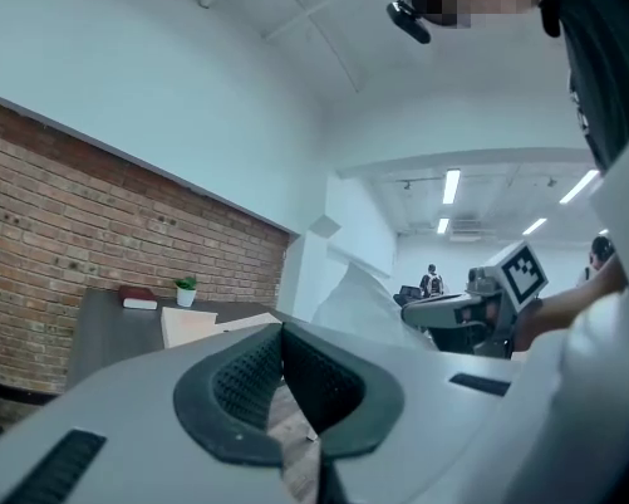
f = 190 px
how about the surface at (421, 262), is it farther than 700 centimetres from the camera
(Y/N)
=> N.
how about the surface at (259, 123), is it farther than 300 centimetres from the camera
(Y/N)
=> N.
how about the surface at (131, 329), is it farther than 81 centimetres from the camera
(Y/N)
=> N.
